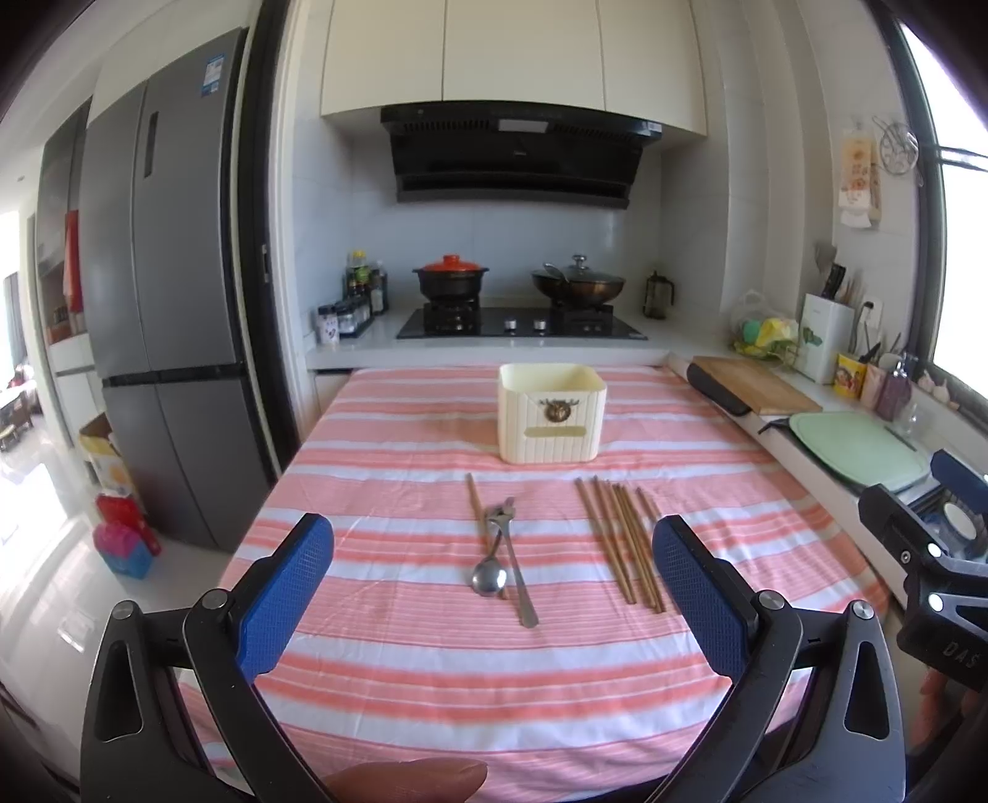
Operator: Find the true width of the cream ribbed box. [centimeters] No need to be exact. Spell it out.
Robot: Sixteen centimetres.
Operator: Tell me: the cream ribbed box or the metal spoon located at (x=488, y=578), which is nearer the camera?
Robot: The metal spoon.
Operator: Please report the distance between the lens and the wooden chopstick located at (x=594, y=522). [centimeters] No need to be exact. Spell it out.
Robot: Forty-eight centimetres.
